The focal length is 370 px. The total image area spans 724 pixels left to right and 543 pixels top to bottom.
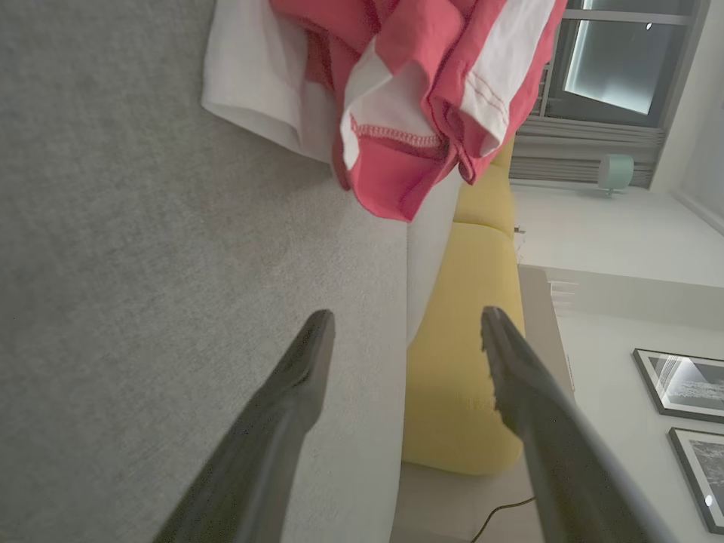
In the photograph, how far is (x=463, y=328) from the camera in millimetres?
1006

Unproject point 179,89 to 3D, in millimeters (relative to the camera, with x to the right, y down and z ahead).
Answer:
(-54, -54, 112)

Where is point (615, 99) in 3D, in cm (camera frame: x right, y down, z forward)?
(211.1, -143.9, 280.6)

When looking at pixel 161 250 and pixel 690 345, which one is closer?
pixel 161 250

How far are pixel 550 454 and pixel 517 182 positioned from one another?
10.756 feet

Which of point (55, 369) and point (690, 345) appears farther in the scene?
point (690, 345)

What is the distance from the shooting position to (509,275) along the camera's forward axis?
1273 millimetres

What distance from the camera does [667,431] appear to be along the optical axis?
1294mm

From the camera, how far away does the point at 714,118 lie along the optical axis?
2.491m

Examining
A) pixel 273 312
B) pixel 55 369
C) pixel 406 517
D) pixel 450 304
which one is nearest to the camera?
pixel 55 369

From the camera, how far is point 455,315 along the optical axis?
105.1cm

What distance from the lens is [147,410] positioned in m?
0.134

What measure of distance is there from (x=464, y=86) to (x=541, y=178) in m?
3.437

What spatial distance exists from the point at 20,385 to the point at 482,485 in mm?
1042

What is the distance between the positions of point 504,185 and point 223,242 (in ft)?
7.169

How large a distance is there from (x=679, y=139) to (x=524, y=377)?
376.6 centimetres

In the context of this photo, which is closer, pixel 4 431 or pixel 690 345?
pixel 4 431

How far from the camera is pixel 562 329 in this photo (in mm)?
1787

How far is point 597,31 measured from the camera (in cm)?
263.3

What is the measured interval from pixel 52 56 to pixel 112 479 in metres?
0.126

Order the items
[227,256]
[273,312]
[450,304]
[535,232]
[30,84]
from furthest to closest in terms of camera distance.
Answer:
[535,232] > [450,304] > [273,312] > [227,256] > [30,84]

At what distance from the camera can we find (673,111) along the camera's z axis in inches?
102.18

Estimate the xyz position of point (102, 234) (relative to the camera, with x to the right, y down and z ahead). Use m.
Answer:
(-0.068, -0.010, 0.103)
